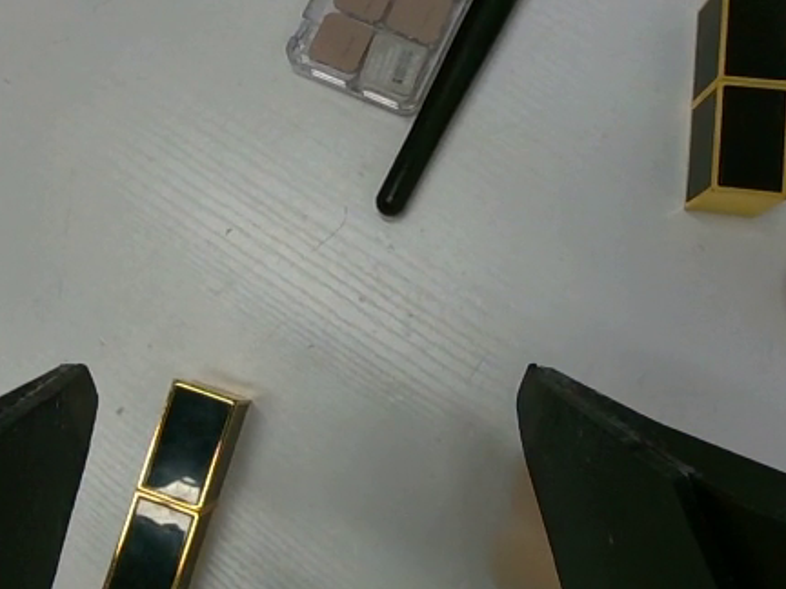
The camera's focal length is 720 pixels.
Q1. Suppose two grippers wait at opposite side edges of the image. Which one, left or right, has the longer reach to the black-and-gold lipstick?
A: right
B: left
A1. A

Q2. Gust hitting the black-and-gold lipstick on its centre-facing side: would it move right or left in the photo?
A: right
B: left
A2. B

